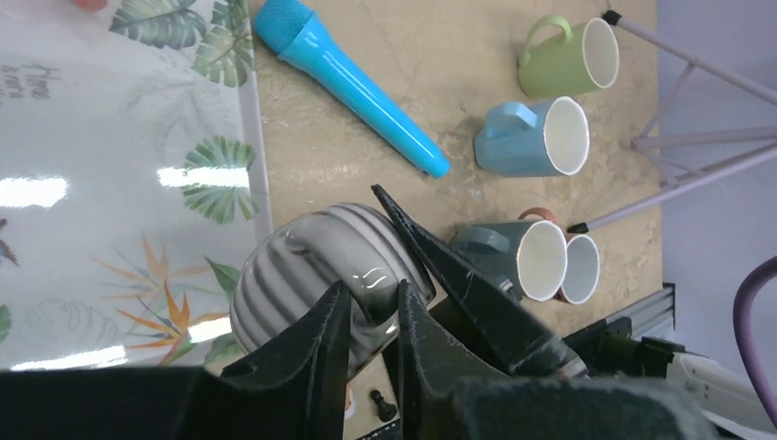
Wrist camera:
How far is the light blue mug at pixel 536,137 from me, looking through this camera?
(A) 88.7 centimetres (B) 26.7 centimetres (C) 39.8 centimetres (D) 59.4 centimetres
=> C
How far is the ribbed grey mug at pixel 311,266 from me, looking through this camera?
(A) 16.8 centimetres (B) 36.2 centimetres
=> A
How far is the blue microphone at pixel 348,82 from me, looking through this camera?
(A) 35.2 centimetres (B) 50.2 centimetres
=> A
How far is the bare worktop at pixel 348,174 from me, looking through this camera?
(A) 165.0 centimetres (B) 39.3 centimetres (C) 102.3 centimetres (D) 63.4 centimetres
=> B
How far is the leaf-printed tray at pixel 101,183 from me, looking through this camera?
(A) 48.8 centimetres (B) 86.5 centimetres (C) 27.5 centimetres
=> C
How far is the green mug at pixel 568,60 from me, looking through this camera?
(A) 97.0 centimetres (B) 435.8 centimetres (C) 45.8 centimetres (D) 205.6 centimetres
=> C
